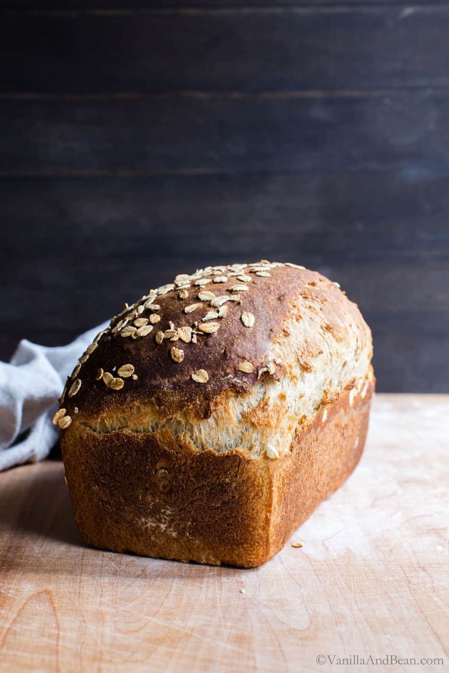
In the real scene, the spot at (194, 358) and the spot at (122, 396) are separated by 44 mm, point to point.
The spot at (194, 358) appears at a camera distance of 540 mm.
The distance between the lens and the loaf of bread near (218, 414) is 531 mm.
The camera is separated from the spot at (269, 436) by 535 mm.
